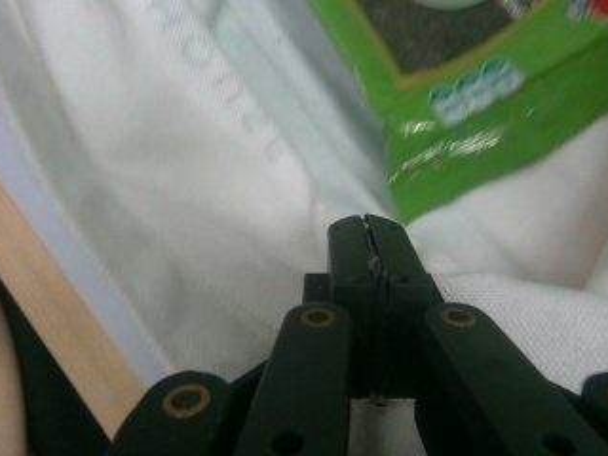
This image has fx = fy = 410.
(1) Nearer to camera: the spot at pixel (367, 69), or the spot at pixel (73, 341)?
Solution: spot at pixel (367, 69)
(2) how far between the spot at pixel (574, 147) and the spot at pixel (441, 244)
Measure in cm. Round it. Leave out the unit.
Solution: 6
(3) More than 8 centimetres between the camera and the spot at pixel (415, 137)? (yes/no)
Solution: yes
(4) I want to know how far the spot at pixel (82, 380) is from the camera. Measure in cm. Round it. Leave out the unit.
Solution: 17
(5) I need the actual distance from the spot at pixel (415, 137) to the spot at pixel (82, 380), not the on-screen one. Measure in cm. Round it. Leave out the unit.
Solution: 16
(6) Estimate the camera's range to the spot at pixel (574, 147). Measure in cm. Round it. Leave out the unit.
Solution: 14
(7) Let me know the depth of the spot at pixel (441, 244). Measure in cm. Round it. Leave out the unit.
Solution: 14
